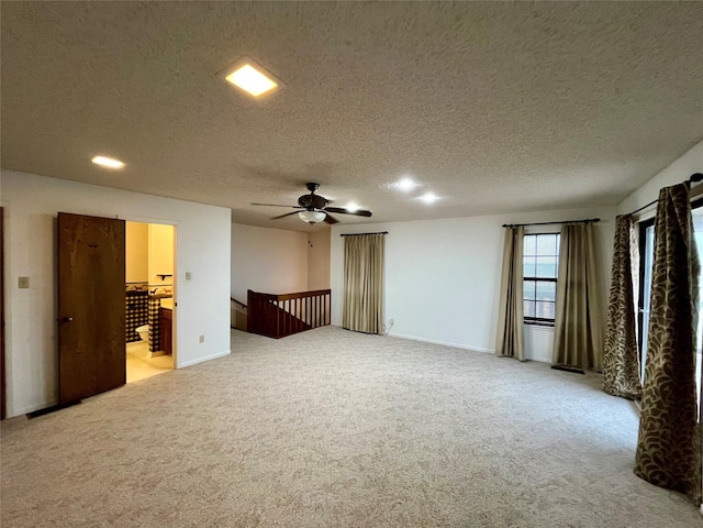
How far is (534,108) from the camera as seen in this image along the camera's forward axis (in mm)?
1556

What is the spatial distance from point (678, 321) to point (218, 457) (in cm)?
354

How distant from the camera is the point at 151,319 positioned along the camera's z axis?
15.9ft

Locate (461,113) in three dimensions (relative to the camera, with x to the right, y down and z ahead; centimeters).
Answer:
(62, -85, 162)

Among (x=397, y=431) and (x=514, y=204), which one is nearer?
(x=397, y=431)

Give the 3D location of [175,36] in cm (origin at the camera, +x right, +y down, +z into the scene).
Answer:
(-66, -85, 107)

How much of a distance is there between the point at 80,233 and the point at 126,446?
2.28 metres

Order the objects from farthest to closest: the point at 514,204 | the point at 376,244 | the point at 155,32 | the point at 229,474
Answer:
the point at 376,244 → the point at 514,204 → the point at 229,474 → the point at 155,32

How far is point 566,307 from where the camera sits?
431cm

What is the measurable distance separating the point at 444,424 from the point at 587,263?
331 cm

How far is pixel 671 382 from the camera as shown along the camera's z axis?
202 centimetres

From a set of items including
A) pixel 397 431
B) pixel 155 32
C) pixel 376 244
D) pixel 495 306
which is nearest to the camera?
pixel 155 32

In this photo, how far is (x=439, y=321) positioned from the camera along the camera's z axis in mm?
5551

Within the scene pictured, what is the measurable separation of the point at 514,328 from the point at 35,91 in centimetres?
569

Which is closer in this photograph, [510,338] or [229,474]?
[229,474]

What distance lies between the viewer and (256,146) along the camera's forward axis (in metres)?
2.12

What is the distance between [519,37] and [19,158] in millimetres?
3676

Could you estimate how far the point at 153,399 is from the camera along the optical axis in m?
3.16

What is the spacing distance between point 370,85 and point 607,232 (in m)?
4.68

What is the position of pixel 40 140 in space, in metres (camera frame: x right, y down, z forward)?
(-2.20, -0.87, 2.03)

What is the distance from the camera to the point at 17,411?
280 cm

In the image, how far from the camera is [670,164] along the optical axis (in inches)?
94.1

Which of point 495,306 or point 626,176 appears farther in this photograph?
point 495,306
